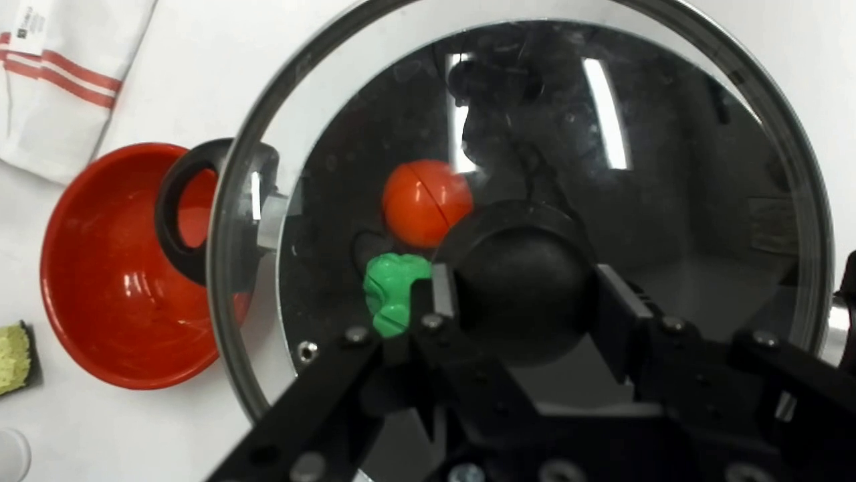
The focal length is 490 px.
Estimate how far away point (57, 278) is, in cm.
33.6
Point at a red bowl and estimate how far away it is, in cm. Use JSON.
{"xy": [121, 268], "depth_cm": 37.1}
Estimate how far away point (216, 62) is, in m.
0.38
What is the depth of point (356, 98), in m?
0.22
